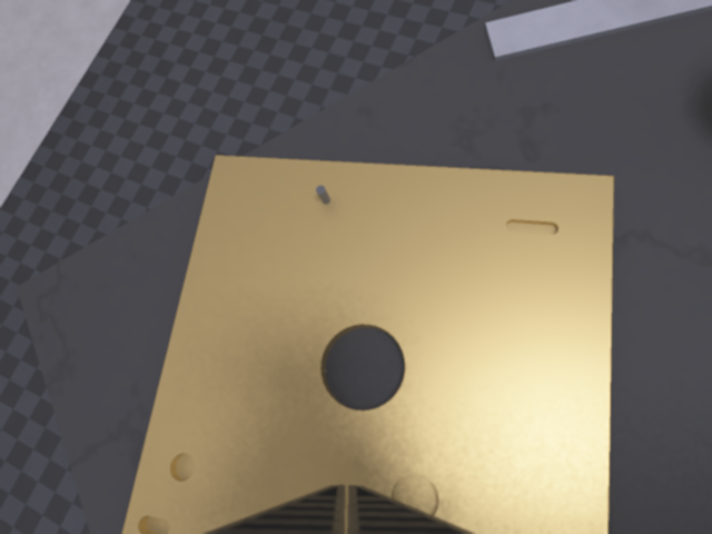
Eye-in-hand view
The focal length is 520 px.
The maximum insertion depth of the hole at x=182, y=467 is 0.6 cm.
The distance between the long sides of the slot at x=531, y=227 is 0.7 cm.
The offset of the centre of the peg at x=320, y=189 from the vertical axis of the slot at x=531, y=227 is 10.2 cm.
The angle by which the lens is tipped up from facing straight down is 20°.
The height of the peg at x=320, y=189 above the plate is 1.3 cm.
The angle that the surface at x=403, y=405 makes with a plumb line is 90°.
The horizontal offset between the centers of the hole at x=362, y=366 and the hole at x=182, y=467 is 9.5 cm.
